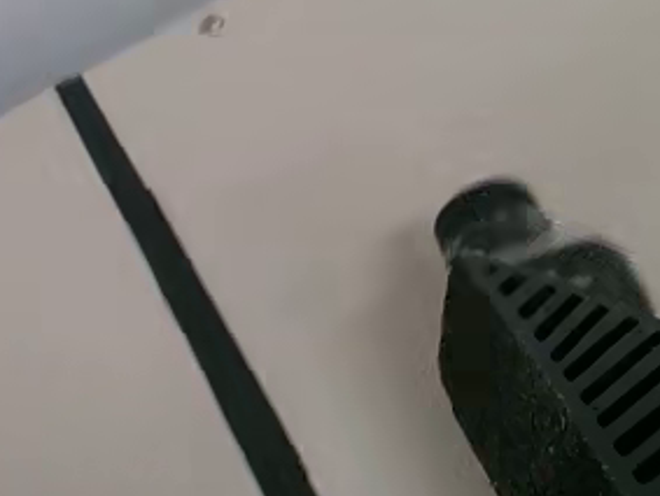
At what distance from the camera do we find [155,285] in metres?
0.432

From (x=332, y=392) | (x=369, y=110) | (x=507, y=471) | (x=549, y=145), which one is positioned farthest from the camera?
(x=369, y=110)

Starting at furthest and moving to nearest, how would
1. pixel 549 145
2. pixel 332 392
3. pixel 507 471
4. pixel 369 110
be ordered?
pixel 369 110
pixel 549 145
pixel 332 392
pixel 507 471

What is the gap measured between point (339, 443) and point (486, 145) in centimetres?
16.4

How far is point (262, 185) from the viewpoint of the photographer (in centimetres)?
45.7

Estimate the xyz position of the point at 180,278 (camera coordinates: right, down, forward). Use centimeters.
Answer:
(-7.1, 1.4, 43.0)

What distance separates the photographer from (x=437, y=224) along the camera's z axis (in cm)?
40.1

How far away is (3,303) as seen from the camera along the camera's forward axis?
1.450 ft

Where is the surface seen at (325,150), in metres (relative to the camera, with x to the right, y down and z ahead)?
(-0.004, -0.048, 0.463)

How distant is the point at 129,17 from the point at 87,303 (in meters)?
0.223

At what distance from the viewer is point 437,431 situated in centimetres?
36.3

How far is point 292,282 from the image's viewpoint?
418 mm

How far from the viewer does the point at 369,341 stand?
1.287ft

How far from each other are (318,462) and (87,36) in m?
0.334

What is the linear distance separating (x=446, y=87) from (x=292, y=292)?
138mm

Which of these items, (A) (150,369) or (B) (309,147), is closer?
(A) (150,369)

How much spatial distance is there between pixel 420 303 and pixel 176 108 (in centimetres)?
19.1

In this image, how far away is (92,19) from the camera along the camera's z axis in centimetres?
56.2

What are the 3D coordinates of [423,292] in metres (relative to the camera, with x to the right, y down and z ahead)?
(0.039, 0.019, 0.403)

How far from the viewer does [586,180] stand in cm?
42.4

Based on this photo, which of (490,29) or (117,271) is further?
(490,29)

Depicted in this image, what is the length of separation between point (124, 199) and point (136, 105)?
0.069m

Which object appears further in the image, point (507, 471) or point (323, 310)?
point (323, 310)
